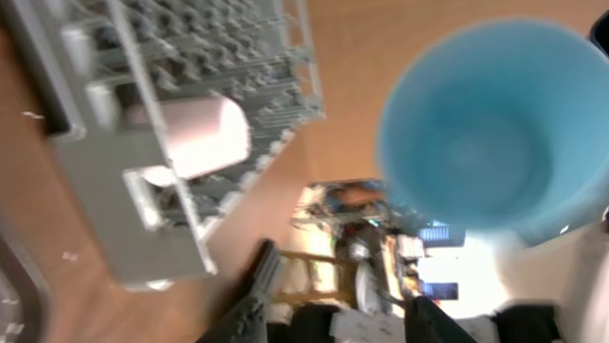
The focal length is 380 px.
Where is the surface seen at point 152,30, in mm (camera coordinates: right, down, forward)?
(-164, -153, 426)

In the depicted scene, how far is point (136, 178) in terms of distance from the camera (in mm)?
323

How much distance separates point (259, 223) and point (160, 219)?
0.357 m

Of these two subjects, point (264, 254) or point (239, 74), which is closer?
point (239, 74)

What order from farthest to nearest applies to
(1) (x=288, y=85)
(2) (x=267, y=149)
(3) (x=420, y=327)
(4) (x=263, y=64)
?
1. (1) (x=288, y=85)
2. (4) (x=263, y=64)
3. (2) (x=267, y=149)
4. (3) (x=420, y=327)

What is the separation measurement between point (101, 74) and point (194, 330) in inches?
13.08

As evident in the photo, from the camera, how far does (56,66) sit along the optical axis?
28.9cm

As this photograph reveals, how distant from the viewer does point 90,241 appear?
1.146 ft

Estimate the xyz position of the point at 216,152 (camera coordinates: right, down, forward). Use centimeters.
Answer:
(-7.6, -1.6, 33.6)

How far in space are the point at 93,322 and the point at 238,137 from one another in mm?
209

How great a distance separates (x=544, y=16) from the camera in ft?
2.357

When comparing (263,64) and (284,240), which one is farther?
(284,240)

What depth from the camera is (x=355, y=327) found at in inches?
18.23

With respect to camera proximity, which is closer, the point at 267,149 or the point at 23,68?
the point at 23,68

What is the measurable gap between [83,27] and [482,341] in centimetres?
47.9

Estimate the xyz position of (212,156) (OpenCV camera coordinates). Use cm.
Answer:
(-8.0, -1.3, 33.6)

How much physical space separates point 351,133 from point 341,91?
10.5 cm

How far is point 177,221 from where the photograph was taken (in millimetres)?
341

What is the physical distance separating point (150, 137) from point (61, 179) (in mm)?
96

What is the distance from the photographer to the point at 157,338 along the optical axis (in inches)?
16.48

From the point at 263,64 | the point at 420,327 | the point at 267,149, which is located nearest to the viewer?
the point at 420,327

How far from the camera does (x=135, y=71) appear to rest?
28.0 centimetres

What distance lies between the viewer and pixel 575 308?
0.340m
